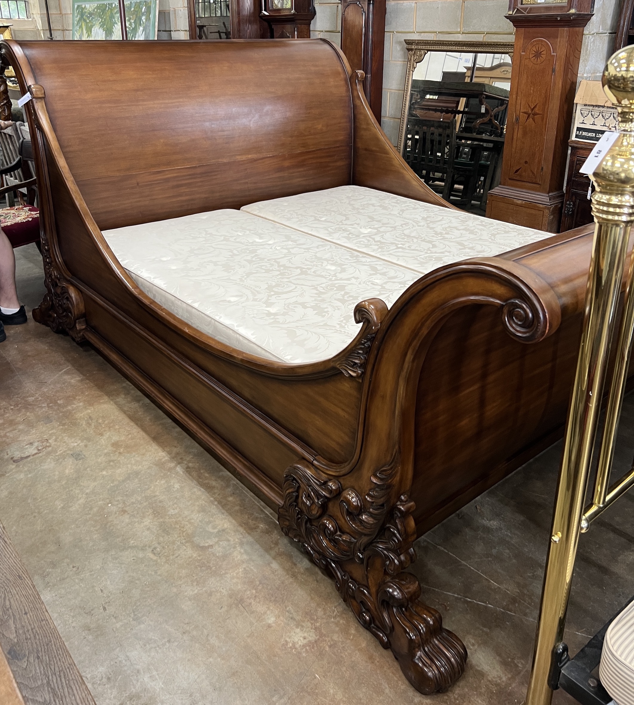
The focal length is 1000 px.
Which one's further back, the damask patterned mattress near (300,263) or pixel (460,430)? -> the damask patterned mattress near (300,263)
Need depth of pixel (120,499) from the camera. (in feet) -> about 13.5 ft
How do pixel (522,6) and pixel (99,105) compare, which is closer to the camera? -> pixel (99,105)
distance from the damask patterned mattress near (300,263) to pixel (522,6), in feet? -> about 7.8 ft
